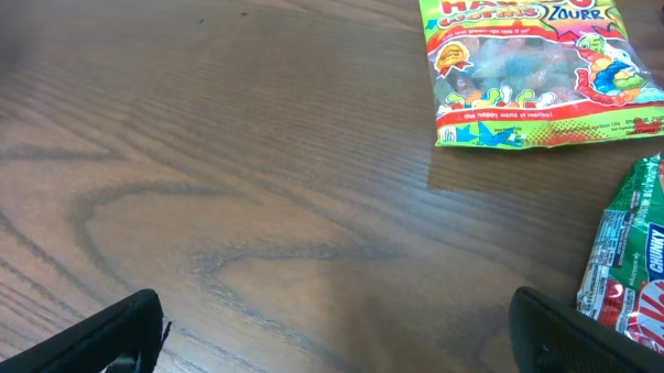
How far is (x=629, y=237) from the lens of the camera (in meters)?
0.167

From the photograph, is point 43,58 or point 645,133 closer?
point 645,133

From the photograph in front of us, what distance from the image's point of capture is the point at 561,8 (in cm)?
25.5

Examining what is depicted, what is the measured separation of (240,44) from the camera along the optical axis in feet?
0.954

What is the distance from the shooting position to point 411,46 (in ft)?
0.896

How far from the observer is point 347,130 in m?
0.238

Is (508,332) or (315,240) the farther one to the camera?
(315,240)

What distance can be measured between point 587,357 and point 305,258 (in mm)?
147

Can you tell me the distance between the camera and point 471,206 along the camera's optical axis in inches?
8.05

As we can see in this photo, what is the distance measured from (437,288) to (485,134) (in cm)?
9.2

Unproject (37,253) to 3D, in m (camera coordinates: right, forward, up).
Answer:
(-0.177, 0.212, -0.040)

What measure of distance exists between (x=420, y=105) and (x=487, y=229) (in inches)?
3.77

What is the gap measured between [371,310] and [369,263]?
0.025 m

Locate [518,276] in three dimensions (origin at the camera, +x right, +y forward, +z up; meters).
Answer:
(0.096, 0.183, -0.046)

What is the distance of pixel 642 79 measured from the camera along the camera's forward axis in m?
0.208

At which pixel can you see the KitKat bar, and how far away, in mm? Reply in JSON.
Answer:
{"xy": [642, 264], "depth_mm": 160}

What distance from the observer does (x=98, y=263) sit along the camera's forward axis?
206 millimetres
